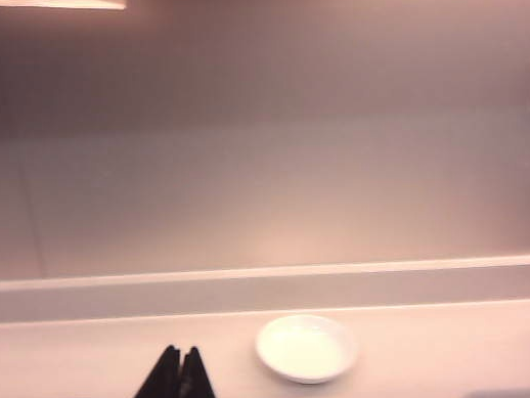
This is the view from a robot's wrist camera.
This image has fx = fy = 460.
Question: What's the grasp width for the small white dish?
(1) 104 millimeters
(2) 65 millimeters
(3) 167 millimeters
(4) 267 millimeters
Answer: 1

Question: Camera distance of the small white dish?
(1) 955 millimeters
(2) 496 millimeters
Answer: 2

